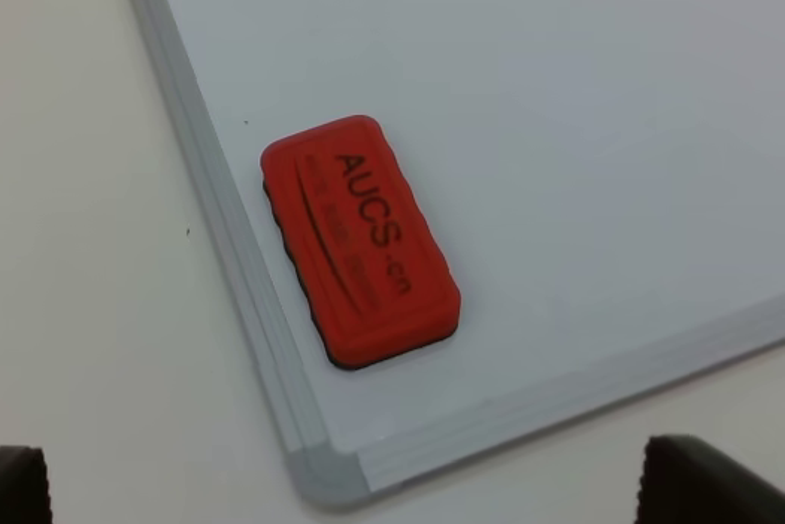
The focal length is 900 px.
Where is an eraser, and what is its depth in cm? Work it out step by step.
Pixel: (361, 239)
Edges: (316, 127), (404, 350)
Apparent size = sqrt((404 - 316)^2 + (350 - 127)^2) = 240 px
Physical size: about 10.5 cm
Distance = focal length * physical size / apparent size = 900 * 10.5 / 240 = 39.4 cm
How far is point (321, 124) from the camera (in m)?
0.428
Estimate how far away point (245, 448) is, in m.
0.346
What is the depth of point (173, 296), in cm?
38.3
